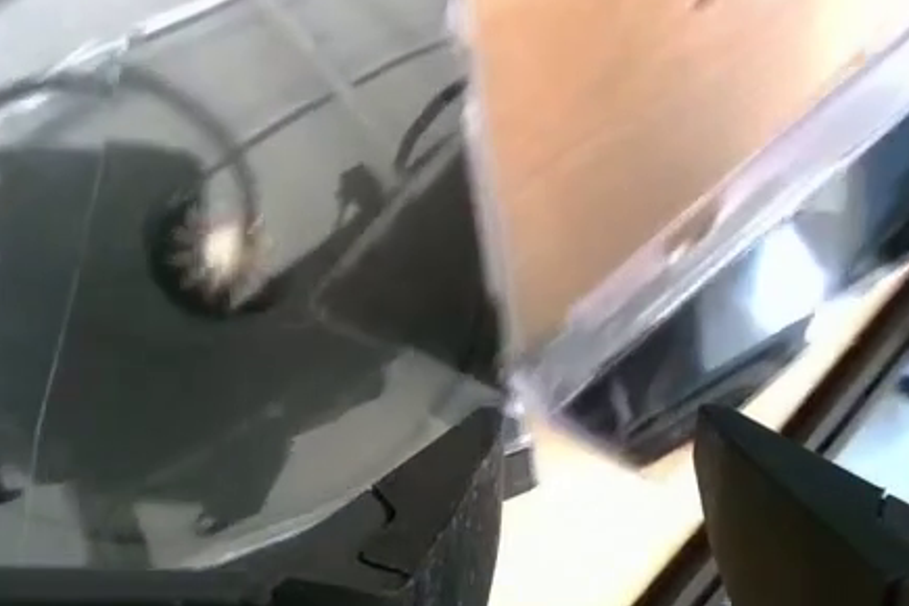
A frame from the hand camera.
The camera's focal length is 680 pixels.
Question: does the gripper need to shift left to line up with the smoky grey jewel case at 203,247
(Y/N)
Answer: Y.

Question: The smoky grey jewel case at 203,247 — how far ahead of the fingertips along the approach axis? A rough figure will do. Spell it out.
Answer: Four centimetres.

